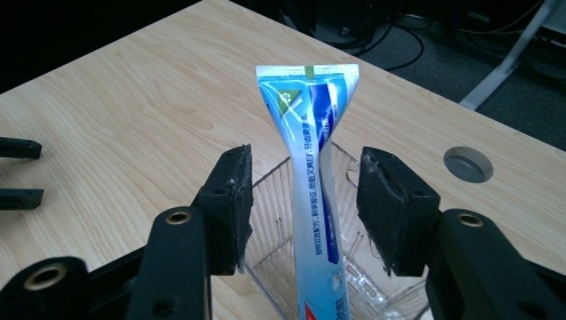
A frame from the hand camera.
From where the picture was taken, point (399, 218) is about 75 millimetres away.
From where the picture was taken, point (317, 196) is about 151 millimetres away.
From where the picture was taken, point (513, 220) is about 272 millimetres away.
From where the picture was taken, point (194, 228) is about 66 millimetres away.
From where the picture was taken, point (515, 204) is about 281 millimetres away.
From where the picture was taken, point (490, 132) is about 336 millimetres away.
